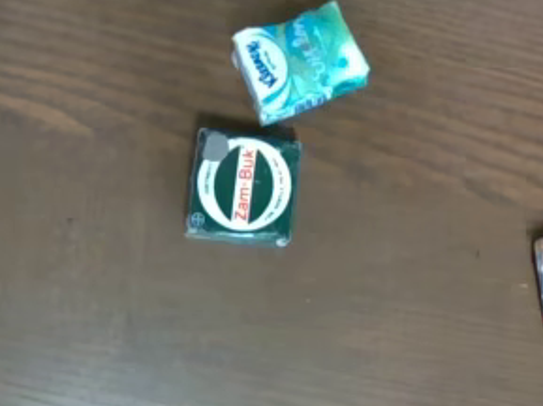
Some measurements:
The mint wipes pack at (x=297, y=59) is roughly 6.9 cm across.
